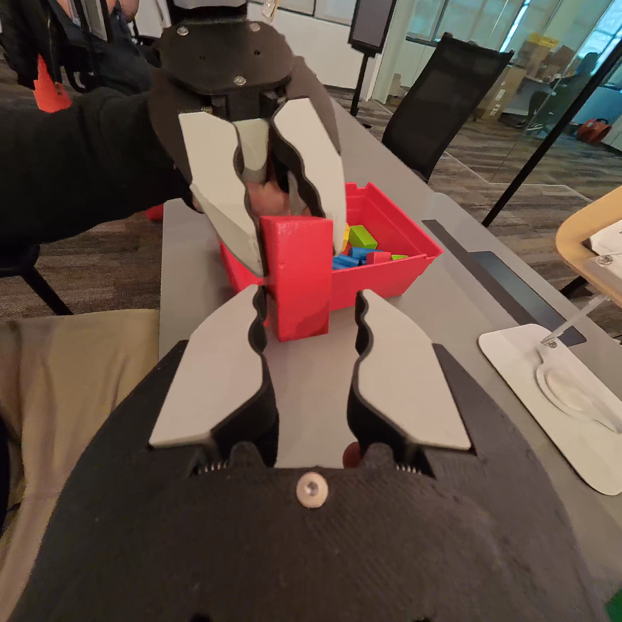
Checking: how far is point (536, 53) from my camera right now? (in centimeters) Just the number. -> 415.8
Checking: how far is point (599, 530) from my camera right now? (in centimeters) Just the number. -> 27.8
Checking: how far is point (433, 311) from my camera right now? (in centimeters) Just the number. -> 44.9
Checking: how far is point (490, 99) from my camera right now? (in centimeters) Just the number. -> 456.5
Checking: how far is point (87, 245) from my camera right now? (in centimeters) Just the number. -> 130.7
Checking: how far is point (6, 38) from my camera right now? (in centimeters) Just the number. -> 126.9
